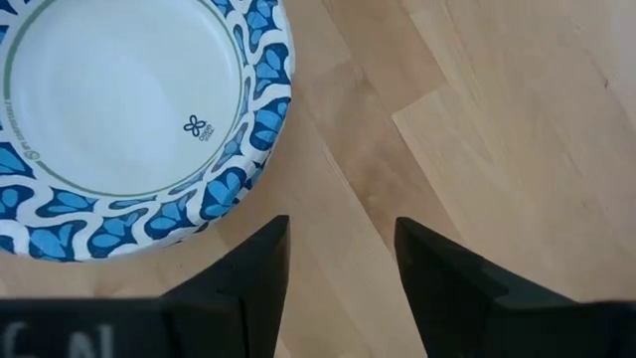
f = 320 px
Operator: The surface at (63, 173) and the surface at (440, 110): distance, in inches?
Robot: 9.4 in
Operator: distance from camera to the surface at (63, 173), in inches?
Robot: 7.2 in
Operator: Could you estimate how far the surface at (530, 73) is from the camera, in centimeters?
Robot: 22.3 cm
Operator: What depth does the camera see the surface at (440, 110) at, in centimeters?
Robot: 22.3 cm
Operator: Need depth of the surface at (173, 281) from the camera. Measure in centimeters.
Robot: 22.0 cm
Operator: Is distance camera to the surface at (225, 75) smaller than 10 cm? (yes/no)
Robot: no
